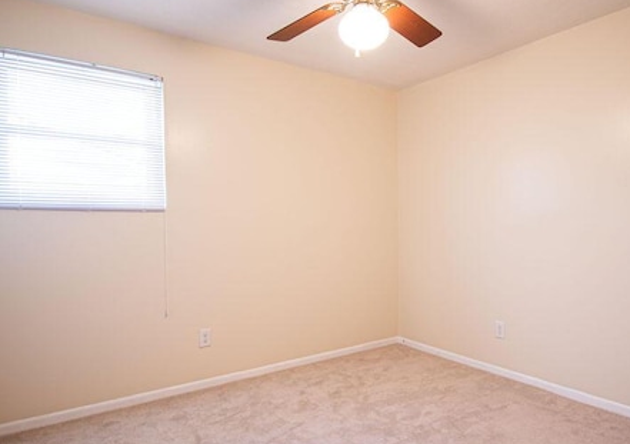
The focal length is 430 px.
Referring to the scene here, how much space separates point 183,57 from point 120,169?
902mm

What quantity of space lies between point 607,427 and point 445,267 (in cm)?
168

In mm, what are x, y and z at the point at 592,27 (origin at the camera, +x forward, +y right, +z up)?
(2670, 1779, 1243)

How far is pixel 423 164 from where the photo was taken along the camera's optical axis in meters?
3.91

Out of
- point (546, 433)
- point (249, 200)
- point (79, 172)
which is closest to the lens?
point (546, 433)

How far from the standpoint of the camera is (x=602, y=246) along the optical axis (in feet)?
8.62

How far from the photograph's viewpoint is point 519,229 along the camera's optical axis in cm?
312

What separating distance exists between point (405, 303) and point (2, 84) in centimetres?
345

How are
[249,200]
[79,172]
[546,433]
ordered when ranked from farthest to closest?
[249,200], [79,172], [546,433]

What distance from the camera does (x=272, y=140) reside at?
136 inches

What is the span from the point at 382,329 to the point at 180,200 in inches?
87.7

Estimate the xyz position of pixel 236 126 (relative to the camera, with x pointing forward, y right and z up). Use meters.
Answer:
(3.29, -0.58, 0.72)

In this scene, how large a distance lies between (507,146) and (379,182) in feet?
4.10

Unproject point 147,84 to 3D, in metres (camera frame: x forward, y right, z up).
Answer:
(2.97, -1.11, 0.91)

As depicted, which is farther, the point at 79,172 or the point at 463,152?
the point at 463,152

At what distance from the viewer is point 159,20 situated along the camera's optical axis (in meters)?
2.83

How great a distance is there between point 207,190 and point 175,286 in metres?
0.72

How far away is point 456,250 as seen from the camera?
3.61m

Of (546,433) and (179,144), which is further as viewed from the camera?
(179,144)

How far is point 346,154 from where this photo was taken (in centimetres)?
387

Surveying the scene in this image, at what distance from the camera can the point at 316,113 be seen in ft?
12.1

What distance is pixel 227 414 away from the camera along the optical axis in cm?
265

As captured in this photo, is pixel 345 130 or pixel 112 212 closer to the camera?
pixel 112 212
